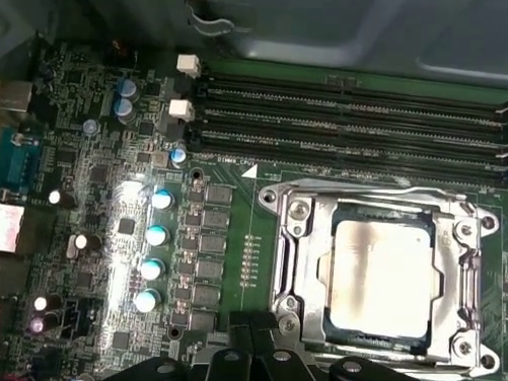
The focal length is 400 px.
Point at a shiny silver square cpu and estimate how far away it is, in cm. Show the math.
Pixel: (378, 277)
Opposite edges: (274, 280), (480, 280)
Span in pixels = 480 − 274 = 206 px
Actual span ≈ 8.4 cm
Distance = focal length × actual span / span in pixels = 400 × 8.4 / 206 = 16.3 cm
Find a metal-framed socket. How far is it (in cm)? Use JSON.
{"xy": [292, 231], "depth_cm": 16.9}
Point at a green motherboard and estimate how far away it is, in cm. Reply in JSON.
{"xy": [236, 231], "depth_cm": 17.2}
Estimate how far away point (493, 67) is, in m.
0.17
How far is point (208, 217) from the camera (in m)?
0.17
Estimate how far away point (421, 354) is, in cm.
15.8
